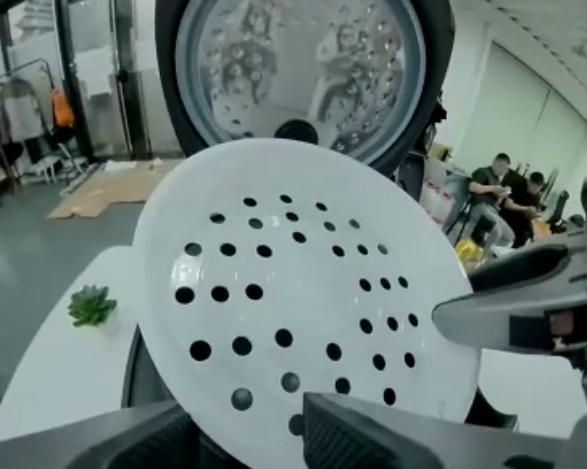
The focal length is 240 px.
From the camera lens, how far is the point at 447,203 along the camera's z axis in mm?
2496

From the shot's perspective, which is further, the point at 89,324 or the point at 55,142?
the point at 55,142

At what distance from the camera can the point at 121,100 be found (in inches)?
90.86

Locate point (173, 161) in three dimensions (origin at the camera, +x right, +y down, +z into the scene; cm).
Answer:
(-146.3, -95.7, 281.6)

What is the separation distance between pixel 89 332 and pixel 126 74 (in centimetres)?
317.2

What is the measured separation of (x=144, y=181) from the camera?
235.4 centimetres

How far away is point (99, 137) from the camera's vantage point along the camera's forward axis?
2.484m

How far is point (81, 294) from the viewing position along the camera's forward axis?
10.27 inches

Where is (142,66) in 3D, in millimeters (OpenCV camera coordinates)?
(-1578, -1976, 2219)

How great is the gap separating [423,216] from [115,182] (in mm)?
2968

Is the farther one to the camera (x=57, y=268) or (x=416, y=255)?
(x=57, y=268)

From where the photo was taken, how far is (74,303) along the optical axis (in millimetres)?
247

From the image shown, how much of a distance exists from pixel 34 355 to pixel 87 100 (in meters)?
3.398

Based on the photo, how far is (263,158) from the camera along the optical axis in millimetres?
176

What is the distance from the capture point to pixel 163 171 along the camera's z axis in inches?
101.26

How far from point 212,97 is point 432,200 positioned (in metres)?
2.721

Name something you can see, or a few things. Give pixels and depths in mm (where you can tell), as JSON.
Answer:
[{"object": "white table", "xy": [55, 384], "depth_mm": 192}, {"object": "small green plant", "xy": [92, 302], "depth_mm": 257}, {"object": "white perforated steamer tray", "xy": [297, 302]}, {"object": "open lid", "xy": [297, 26]}]

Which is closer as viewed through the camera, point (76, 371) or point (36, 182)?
point (76, 371)
